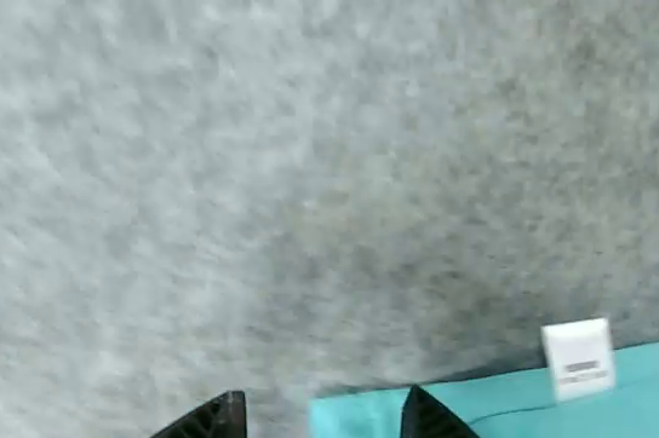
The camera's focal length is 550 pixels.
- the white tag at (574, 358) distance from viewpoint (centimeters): 14
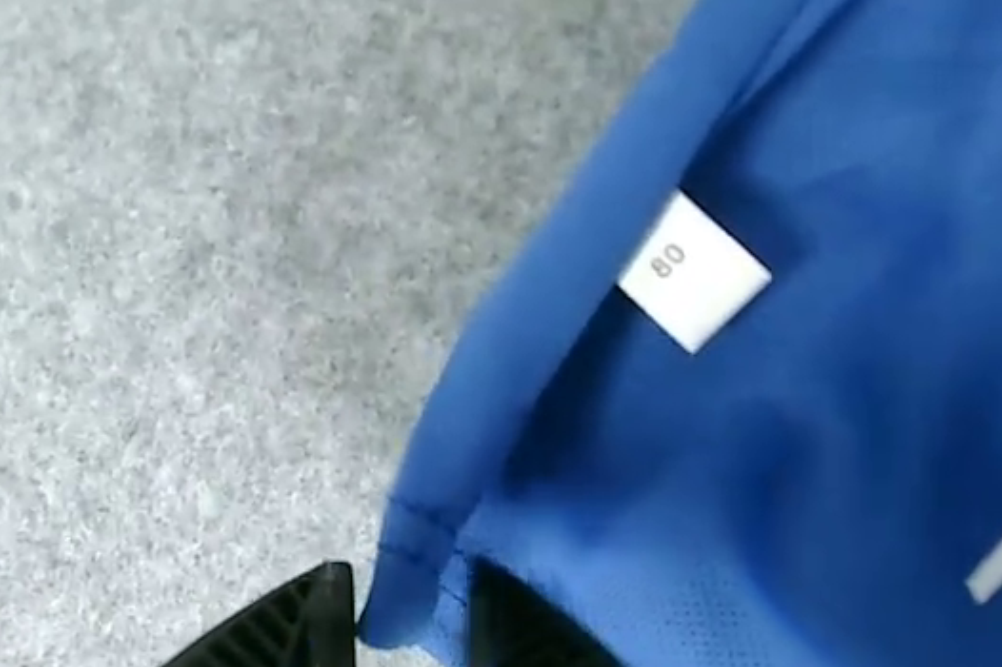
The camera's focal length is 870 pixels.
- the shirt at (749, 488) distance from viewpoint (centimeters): 12
